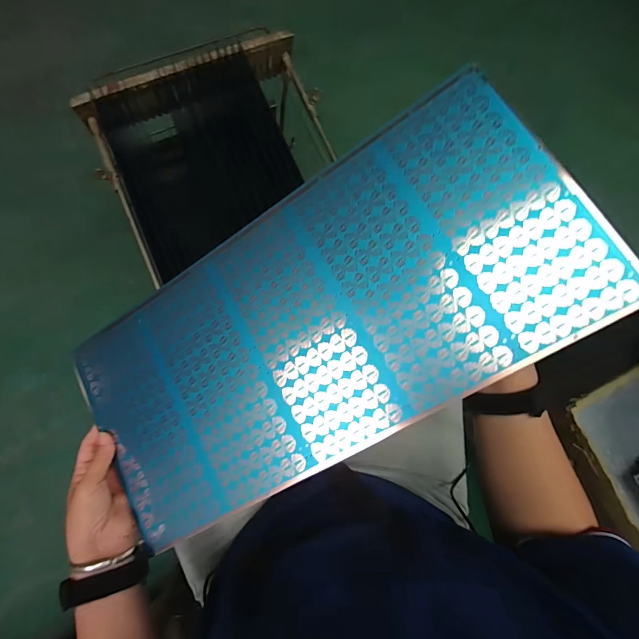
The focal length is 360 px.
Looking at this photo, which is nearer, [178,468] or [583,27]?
[178,468]

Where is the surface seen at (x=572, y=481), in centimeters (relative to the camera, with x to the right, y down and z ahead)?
(23.3, 15.0, 35.1)

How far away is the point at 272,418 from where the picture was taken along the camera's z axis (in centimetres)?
35.3

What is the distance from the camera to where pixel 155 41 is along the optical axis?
1.293m

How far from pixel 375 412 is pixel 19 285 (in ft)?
4.371

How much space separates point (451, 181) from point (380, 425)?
0.747 feet

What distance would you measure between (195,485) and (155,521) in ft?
0.200

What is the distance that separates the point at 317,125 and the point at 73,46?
100.9cm

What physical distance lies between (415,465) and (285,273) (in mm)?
349

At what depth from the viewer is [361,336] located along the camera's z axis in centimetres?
34.0

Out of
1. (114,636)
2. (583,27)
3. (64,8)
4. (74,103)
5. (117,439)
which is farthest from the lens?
(583,27)

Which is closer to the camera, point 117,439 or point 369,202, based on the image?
point 369,202

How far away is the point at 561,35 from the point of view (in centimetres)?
171.3

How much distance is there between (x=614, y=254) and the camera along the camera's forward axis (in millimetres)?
300

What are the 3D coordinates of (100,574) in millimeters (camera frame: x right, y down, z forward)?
(-210, 244, 326)

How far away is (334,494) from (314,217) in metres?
0.296

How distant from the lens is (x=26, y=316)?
3.687 feet

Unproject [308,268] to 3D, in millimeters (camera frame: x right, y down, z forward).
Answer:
(-12, -51, 357)

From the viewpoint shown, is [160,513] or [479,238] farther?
[160,513]

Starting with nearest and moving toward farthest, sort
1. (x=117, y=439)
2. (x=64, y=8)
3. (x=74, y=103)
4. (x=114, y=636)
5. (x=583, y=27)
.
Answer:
1. (x=114, y=636)
2. (x=117, y=439)
3. (x=74, y=103)
4. (x=64, y=8)
5. (x=583, y=27)

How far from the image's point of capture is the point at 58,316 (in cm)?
119.1

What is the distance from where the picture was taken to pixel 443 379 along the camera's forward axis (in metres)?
0.321

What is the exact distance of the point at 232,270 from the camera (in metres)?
0.375
